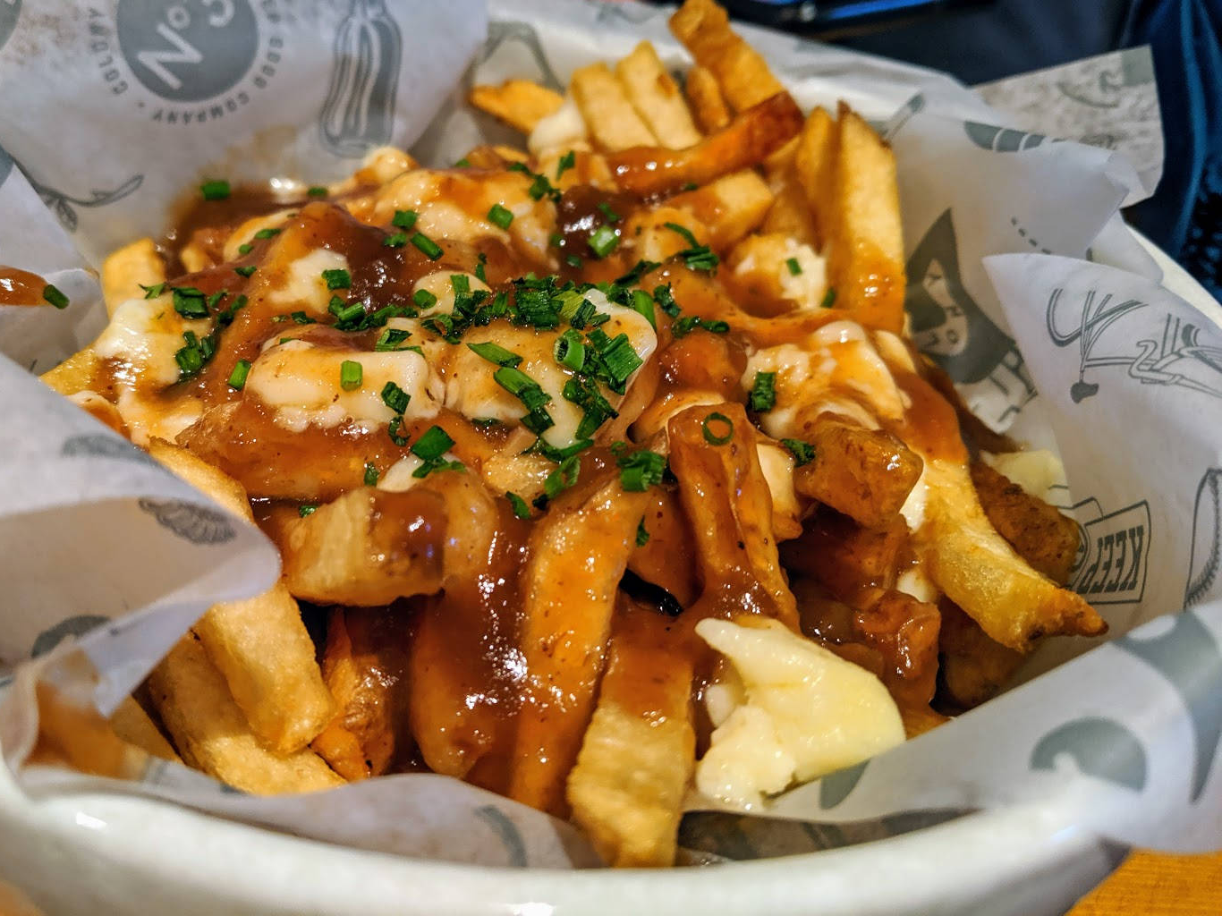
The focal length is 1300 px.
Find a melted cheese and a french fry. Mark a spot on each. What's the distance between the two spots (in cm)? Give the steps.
Melted cheese: at (787, 713), depth ≈ 19.6 cm
French fry: at (568, 629), depth ≈ 20.3 cm
Difference across the image ≈ 3.5 cm
Depth difference = 20.3 − 19.6 = 0.7 cm
Straight-line distance = √(difference across the image² + depth difference²) = √(3.5² + 0.7²) = 3.6 cm
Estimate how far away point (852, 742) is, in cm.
19.5
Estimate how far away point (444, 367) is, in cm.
23.4
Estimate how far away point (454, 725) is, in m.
0.202
